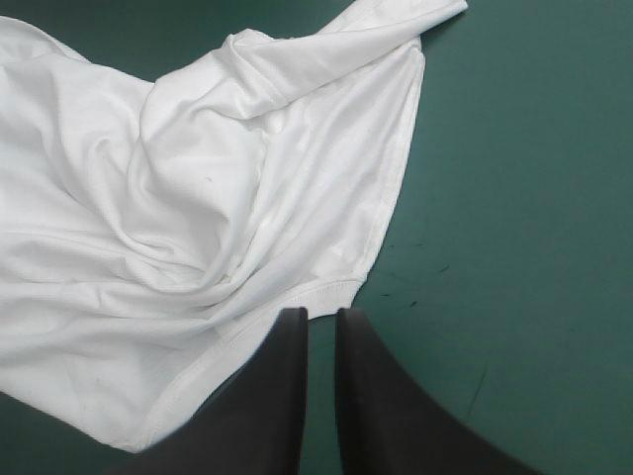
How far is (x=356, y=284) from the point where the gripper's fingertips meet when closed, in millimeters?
221

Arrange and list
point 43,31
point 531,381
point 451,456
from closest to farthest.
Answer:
point 451,456 < point 531,381 < point 43,31

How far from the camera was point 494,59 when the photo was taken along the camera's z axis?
370mm

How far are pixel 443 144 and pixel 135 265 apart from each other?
23.8 cm

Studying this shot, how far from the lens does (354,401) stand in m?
0.08

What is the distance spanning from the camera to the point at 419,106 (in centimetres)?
36.9

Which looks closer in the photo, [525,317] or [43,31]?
[525,317]

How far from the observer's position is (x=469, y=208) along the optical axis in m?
0.35

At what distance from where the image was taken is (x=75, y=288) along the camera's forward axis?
1.159 ft

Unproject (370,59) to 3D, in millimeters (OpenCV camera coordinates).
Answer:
(42, -118, 372)

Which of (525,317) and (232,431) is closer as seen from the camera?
(232,431)

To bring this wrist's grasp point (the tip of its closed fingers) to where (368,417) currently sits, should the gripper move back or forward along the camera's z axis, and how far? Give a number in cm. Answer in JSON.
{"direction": "back", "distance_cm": 4.8}

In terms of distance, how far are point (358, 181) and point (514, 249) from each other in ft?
0.39

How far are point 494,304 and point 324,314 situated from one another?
115mm

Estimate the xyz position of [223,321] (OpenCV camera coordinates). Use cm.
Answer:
(-6.2, 7.1, 32.7)

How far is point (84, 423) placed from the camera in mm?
342

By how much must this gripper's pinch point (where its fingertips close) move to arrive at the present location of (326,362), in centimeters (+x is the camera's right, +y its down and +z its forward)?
(0.7, 6.9, 21.3)

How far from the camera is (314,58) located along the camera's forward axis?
1.196 feet

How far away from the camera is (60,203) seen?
0.38 m

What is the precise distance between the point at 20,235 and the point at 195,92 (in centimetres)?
16.7

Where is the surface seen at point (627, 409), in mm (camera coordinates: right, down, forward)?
(196, 122, 308)

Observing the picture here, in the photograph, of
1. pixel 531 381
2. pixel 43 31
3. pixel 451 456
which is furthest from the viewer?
pixel 43 31

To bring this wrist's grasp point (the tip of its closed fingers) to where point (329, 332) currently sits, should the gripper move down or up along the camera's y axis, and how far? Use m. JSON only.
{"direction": "down", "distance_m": 0.050}

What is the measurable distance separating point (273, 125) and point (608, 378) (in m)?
0.28

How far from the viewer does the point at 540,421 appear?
1.025 feet

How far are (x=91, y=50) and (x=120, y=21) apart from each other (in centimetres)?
3.4

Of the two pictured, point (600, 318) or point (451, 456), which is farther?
point (600, 318)
